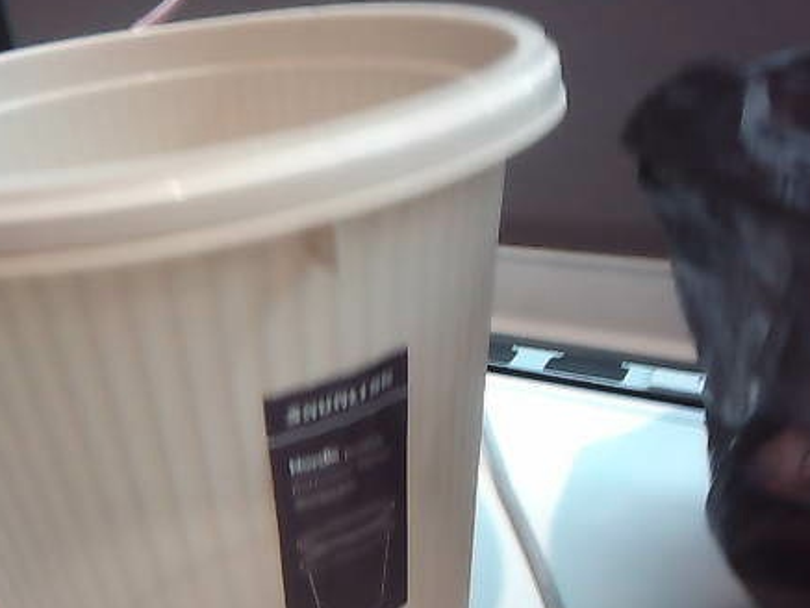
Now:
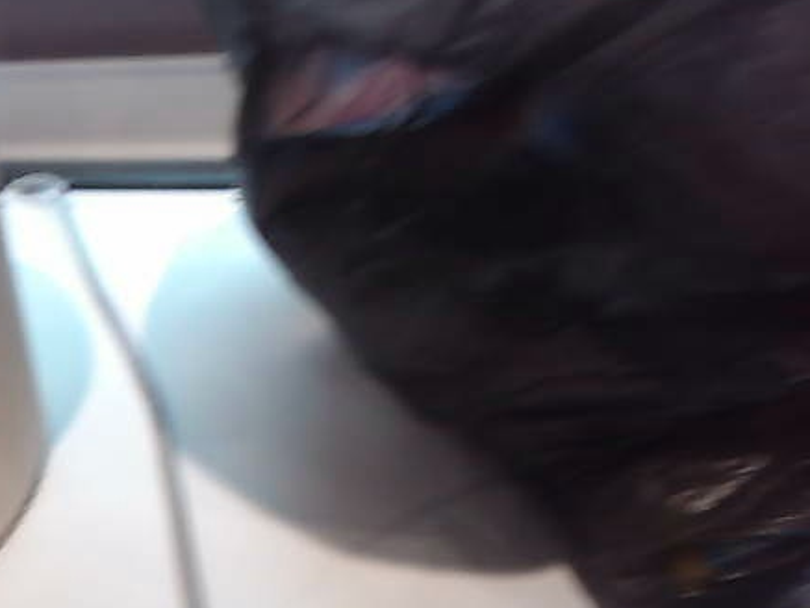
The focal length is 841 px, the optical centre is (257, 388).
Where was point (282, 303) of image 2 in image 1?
[699, 548]
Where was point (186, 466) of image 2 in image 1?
out of view
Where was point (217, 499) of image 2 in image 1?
out of view
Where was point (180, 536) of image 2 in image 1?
out of view
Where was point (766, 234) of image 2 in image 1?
out of view
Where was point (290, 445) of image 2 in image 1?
out of view
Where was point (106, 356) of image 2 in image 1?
[516, 572]
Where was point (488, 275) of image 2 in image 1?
out of view
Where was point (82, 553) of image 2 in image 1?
out of view
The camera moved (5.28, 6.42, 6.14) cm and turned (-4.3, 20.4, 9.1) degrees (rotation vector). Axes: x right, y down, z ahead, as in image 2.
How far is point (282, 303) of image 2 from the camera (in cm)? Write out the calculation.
Match in image 1: (699, 548)
Lens distortion: small
With the camera's turn undone = (699, 548) rotated by (4.3, -20.4, -9.1) degrees = (376, 428)
Parallax in y = 428 - 303 = 125 px
Pixels from centre = 428 - 388 = 40 px
Depth = (focal length * move down - pixels from centre * move ahead) / parallax = (841 * 6.42 - 40 * 6.14) / 125 = (5399.22 - 245.6) / 125 = 5153.62 / 125 = 41.2 cm
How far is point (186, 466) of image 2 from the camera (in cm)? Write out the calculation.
Match in image 1: out of view, so can't triangulate
Estimated depth ~ 32.1 cm
